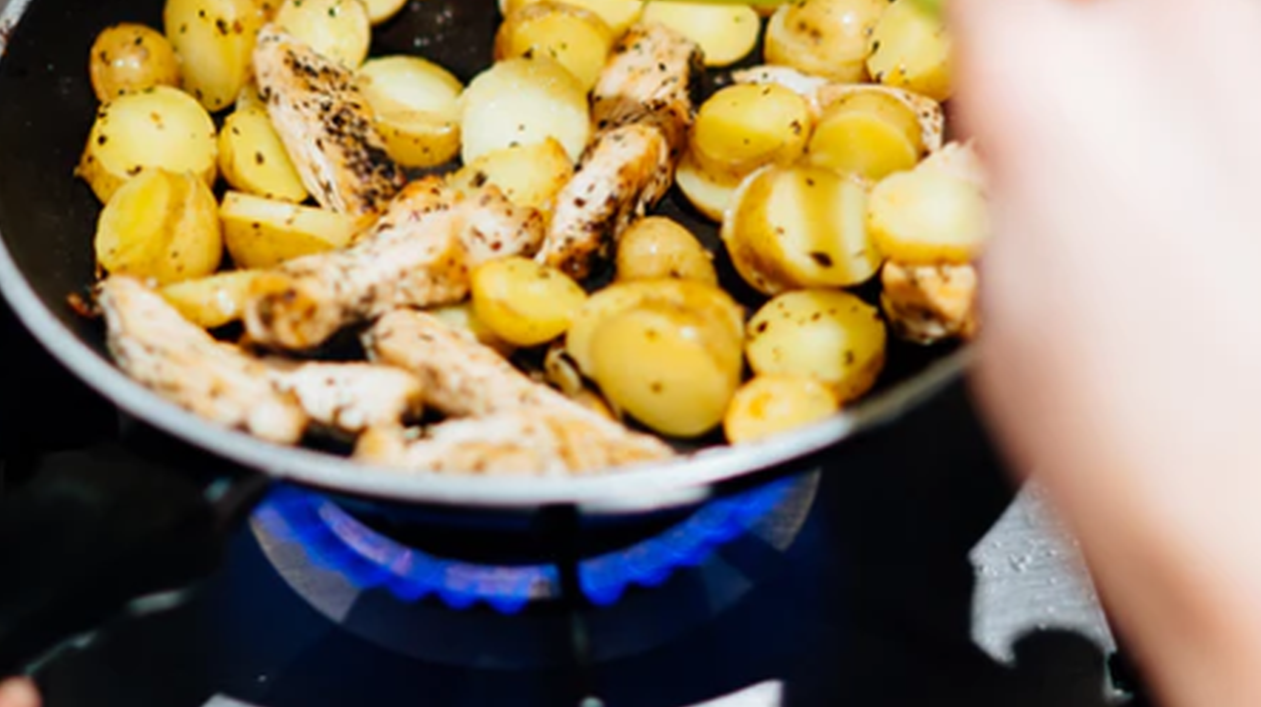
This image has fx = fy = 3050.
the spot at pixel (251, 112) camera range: 73.6 cm
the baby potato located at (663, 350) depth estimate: 64.6 cm
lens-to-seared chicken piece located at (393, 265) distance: 68.0 cm
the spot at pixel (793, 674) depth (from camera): 65.3 cm
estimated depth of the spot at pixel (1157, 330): 50.3 cm
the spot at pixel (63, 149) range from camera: 72.1 cm
